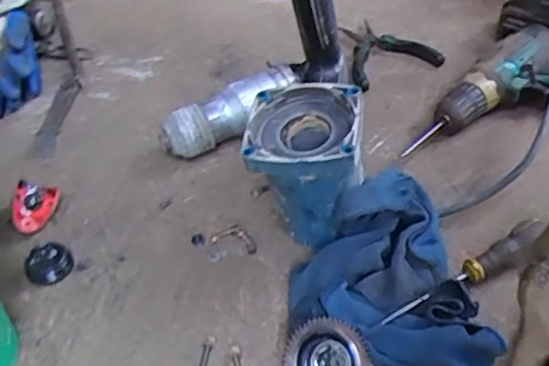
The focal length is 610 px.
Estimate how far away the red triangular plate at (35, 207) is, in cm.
61.9
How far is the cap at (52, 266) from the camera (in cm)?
57.4
